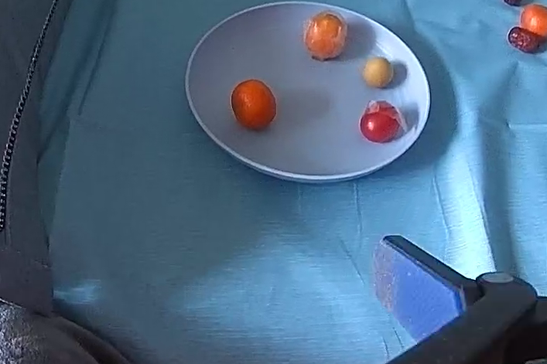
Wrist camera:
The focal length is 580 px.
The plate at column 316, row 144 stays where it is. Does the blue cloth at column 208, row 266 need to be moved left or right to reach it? Right
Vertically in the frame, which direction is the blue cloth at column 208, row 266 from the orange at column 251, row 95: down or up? Down
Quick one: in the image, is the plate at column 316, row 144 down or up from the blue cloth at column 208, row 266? Up
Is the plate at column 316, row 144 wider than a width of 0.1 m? Yes
